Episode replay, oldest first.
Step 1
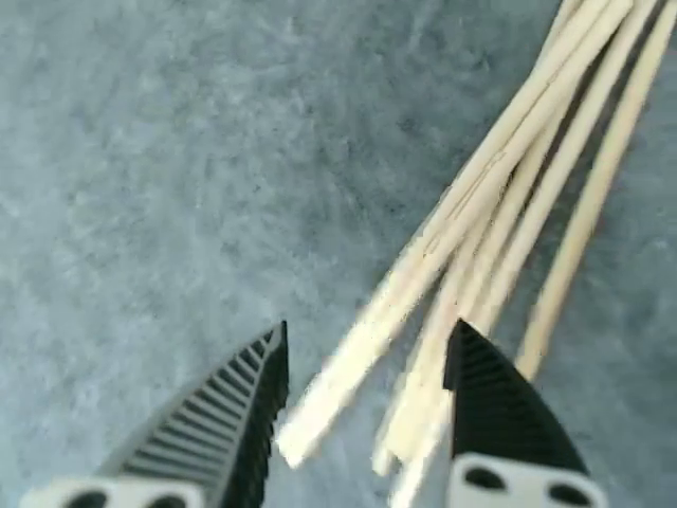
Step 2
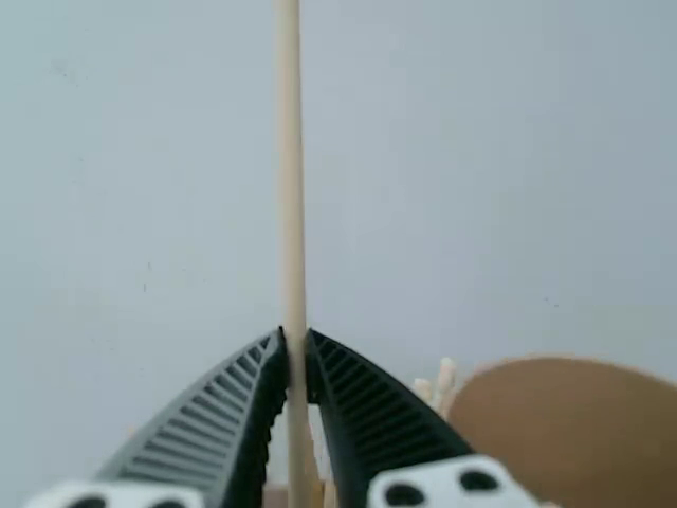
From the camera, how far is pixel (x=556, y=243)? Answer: roughly 355 mm
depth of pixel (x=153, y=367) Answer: roughly 345 mm
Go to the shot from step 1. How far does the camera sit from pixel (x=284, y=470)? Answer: roughly 181 mm
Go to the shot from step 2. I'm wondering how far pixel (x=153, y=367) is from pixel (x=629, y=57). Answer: roughly 398 mm
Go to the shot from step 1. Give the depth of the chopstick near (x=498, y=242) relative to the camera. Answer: roughly 153 mm
